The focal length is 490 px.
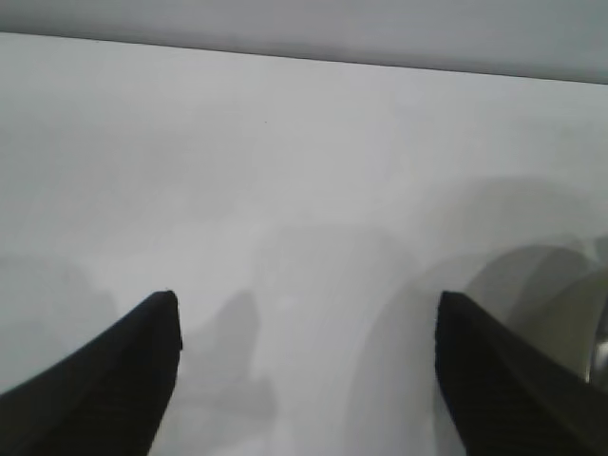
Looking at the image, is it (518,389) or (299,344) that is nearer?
(518,389)

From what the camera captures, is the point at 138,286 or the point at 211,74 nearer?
the point at 138,286

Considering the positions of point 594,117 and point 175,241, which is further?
point 594,117

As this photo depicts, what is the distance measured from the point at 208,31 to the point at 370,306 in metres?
0.191

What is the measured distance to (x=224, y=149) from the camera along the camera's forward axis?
0.917 ft

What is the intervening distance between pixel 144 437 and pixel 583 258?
0.366 meters

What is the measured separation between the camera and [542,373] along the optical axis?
0.274 feet

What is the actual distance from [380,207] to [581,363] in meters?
0.139

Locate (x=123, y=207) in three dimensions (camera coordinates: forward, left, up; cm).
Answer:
(24.7, 9.3, 0.4)

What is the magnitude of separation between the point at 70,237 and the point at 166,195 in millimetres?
50

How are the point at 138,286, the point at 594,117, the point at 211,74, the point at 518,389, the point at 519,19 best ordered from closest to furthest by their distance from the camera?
the point at 518,389 → the point at 138,286 → the point at 211,74 → the point at 519,19 → the point at 594,117

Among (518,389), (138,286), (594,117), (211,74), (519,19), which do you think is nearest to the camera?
(518,389)

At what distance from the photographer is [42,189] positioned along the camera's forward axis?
0.767 ft

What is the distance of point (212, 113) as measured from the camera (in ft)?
0.929

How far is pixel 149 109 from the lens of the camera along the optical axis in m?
0.268

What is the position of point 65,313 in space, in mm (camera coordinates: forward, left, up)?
(223, 111, -44)

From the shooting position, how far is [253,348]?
0.254 metres

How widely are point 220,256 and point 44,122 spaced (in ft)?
0.358

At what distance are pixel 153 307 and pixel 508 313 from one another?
282 millimetres

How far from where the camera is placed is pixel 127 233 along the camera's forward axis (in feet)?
0.802

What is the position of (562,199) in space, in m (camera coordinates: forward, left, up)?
(0.388, -0.198, 0.012)

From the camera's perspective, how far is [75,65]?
0.846 feet

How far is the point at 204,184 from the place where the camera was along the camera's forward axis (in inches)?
10.57
